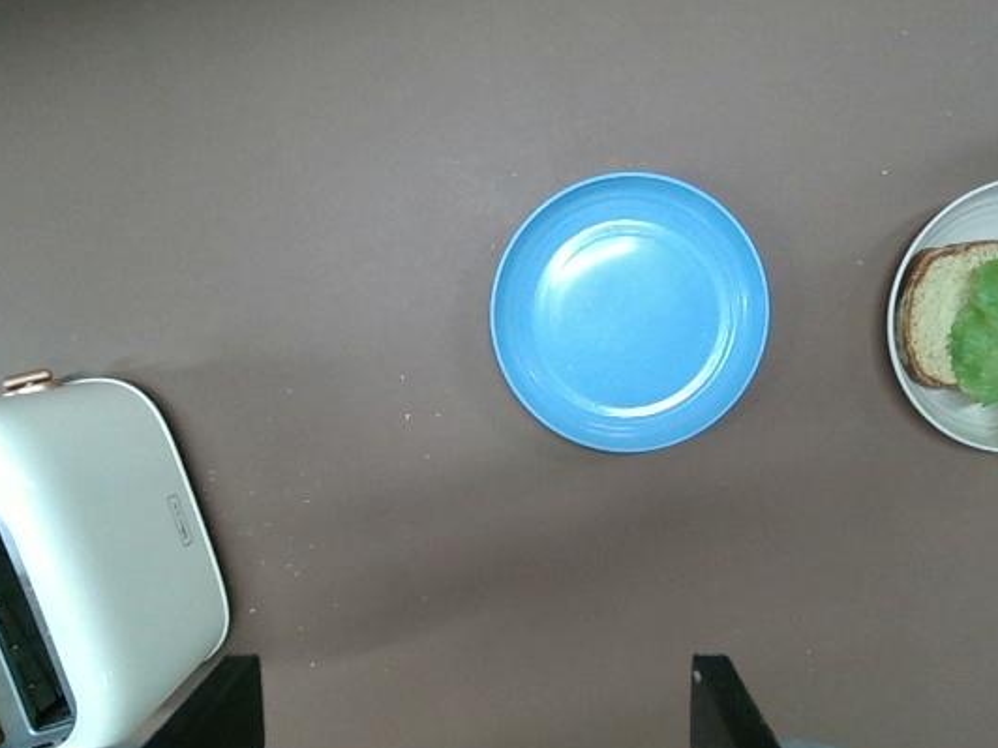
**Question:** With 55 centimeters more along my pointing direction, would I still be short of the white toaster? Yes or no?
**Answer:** no

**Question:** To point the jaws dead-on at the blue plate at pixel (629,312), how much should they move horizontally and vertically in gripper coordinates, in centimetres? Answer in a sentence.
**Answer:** Move the gripper 8.5 centimeters to the right and 9.0 centimeters up.

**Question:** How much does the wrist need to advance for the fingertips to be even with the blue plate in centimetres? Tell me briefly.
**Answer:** Close to 37.7 centimeters.

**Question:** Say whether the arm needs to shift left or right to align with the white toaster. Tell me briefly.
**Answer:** Left, no doubt.

